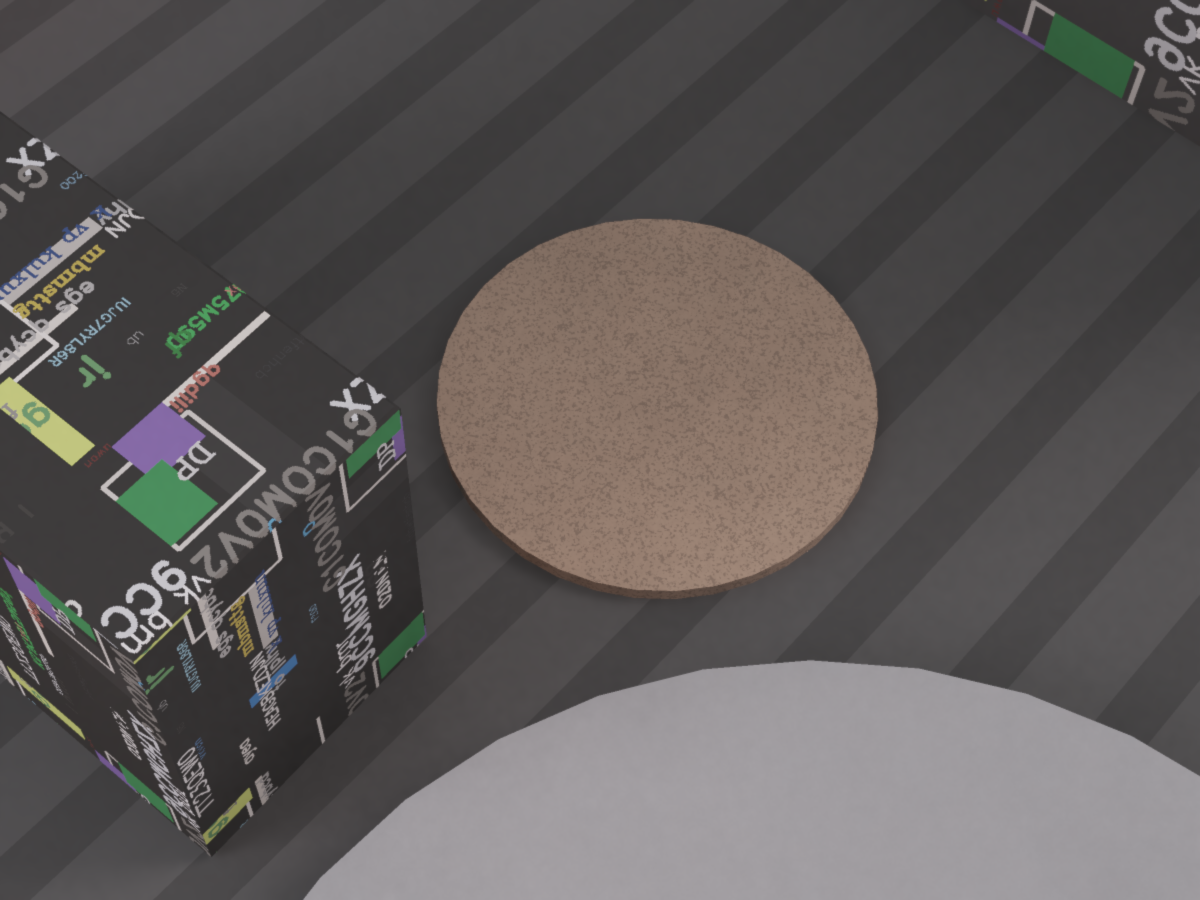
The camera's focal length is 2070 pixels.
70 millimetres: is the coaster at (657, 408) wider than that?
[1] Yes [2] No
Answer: 1
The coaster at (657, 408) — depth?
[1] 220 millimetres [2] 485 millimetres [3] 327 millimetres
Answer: 2
